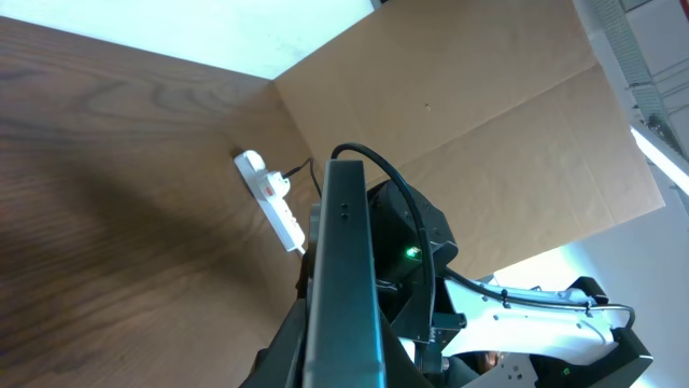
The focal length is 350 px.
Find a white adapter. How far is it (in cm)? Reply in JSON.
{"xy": [269, 186], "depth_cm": 63.6}
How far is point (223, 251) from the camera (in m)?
0.512
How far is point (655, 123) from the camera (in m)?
2.909
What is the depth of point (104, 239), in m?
0.358
